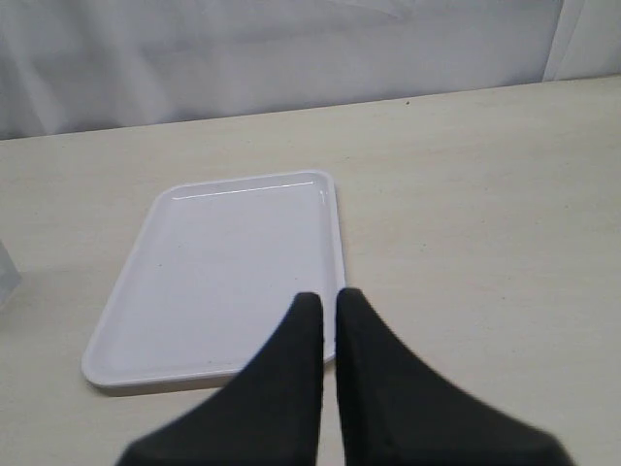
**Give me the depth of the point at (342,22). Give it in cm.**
About 64 cm from the camera.

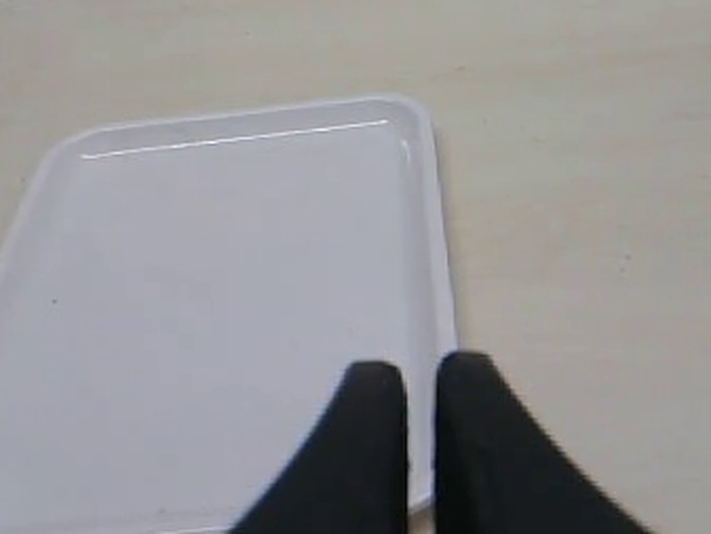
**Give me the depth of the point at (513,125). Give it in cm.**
About 49 cm from the camera.

